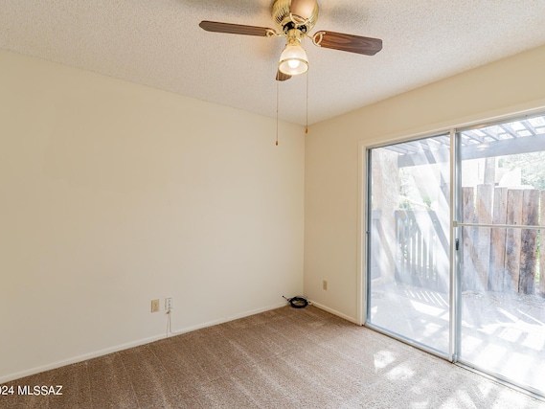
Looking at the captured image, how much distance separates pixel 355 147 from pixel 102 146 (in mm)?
2592

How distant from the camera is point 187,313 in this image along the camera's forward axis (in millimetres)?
2875

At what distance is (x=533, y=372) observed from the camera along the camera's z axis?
1.87m

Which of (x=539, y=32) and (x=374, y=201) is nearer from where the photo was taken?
(x=539, y=32)

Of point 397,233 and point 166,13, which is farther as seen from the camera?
point 397,233

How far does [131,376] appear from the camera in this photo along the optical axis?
214 cm

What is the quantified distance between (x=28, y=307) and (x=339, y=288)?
2.97 meters

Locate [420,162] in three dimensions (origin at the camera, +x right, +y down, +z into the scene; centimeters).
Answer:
(149, -42, 258)

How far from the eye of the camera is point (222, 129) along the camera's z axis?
311cm

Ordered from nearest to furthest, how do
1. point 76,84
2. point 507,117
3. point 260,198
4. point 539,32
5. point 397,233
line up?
point 539,32, point 507,117, point 76,84, point 397,233, point 260,198

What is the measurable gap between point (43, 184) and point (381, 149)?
321 centimetres

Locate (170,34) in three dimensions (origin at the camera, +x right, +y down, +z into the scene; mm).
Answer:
(-694, -1169, 1862)

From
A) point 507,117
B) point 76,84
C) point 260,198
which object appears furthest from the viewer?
point 260,198

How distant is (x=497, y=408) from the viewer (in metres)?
1.70

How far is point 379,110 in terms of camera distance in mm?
2841

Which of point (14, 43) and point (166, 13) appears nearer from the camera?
point (166, 13)

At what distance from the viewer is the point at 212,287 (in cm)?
303

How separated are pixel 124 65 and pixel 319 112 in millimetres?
2047

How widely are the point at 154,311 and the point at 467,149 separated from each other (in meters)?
3.30

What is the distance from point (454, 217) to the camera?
2273mm

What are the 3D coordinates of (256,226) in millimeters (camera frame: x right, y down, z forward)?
(-198, 280, 3376)

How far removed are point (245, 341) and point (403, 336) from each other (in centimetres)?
162

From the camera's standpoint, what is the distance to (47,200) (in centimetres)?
226
